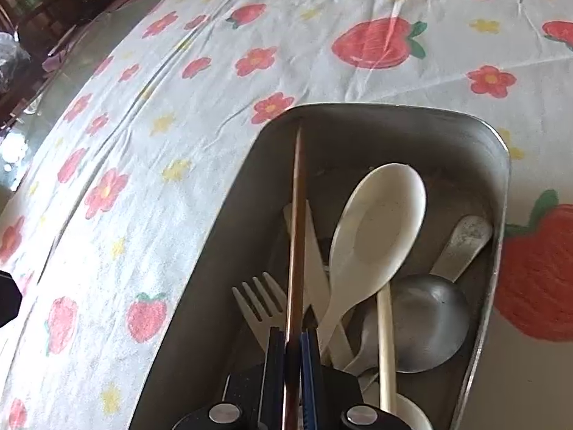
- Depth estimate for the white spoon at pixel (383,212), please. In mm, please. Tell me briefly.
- Somewhere near 152 millimetres.
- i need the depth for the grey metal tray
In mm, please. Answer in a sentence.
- It's about 167 millimetres away.
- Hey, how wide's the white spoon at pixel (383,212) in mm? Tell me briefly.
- Somewhere near 30 millimetres.
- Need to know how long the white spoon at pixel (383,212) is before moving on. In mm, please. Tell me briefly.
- Maybe 71 millimetres.
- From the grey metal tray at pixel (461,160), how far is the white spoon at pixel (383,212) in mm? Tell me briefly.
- Approximately 55 millimetres.
